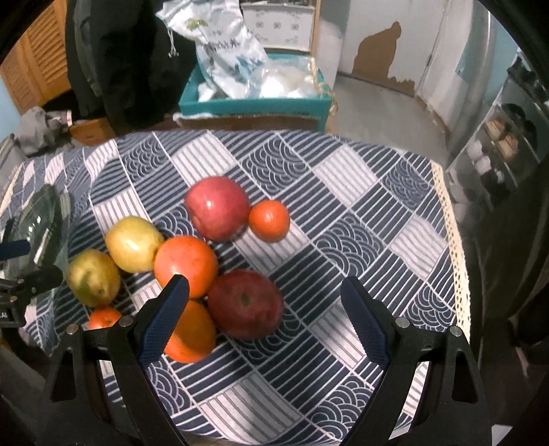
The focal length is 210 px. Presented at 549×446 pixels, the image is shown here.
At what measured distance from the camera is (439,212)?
241mm

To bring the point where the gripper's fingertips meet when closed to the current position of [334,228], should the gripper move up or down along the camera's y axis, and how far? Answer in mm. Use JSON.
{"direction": "up", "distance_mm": 28}

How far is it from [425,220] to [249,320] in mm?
272

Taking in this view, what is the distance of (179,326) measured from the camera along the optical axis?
152 millimetres

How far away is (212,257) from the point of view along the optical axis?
8.06 inches

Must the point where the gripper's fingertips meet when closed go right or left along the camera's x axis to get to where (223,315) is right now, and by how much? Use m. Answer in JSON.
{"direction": "left", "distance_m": 0.038}

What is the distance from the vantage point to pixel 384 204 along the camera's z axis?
27.0 cm

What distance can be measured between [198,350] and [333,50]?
115.1 centimetres

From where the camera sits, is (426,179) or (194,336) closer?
(194,336)

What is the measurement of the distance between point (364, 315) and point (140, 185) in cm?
32.1

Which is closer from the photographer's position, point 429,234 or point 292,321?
point 292,321

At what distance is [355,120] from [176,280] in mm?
1153

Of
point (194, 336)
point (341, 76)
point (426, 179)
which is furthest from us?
point (341, 76)

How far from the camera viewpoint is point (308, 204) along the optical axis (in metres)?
0.274

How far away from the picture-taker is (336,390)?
0.162 meters

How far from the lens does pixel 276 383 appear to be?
169 mm

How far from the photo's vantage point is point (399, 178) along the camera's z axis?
0.281 metres

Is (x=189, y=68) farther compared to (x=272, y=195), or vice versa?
(x=189, y=68)

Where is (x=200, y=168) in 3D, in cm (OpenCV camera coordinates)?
(-9.5, -7.8, 29.2)

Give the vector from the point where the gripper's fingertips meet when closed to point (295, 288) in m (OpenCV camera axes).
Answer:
(0.032, 0.038, 0.098)

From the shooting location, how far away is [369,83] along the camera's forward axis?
47.13 inches

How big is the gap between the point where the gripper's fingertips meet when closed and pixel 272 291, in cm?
5.6

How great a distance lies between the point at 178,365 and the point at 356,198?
304 millimetres

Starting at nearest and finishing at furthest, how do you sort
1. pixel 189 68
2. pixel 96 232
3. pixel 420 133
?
1. pixel 96 232
2. pixel 189 68
3. pixel 420 133

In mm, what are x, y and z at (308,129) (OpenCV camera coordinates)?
(105, -225, 475)

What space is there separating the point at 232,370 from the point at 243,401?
0.037 meters

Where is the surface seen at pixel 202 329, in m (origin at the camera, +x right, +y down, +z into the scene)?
(-0.054, 0.092, 0.159)
